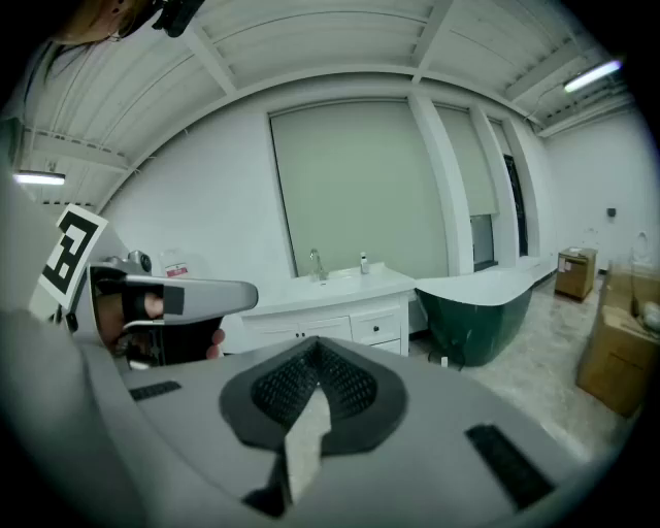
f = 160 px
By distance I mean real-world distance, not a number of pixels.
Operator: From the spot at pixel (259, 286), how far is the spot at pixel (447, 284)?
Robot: 1.64 m
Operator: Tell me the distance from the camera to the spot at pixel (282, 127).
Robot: 1.22 m
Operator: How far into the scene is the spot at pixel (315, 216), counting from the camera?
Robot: 1.33 m
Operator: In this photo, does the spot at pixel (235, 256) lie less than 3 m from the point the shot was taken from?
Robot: yes
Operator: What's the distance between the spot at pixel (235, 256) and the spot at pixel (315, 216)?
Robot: 0.78 m
